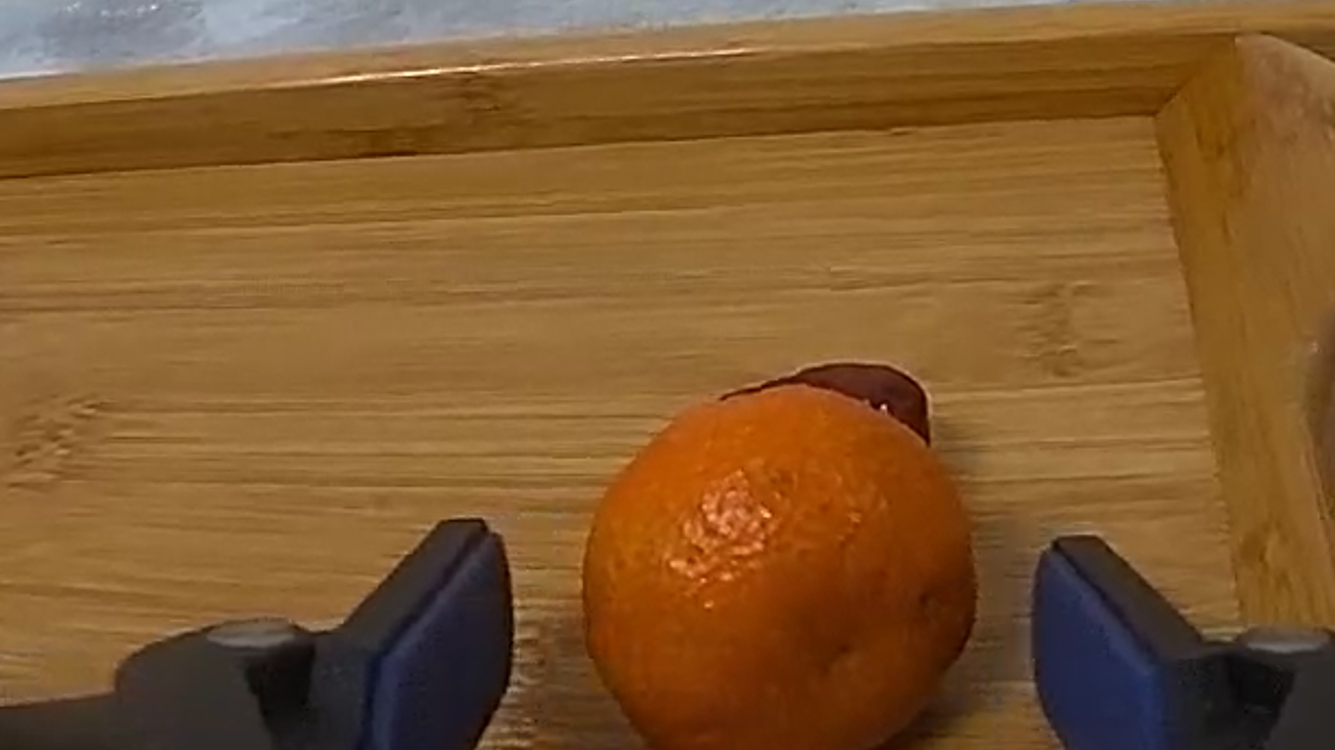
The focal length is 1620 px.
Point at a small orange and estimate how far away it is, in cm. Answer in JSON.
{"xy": [777, 570], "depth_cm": 14.4}
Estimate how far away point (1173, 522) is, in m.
0.187
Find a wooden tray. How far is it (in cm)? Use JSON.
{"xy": [185, 344], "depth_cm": 24.1}
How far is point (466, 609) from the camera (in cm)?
12.1
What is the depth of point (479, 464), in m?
0.211
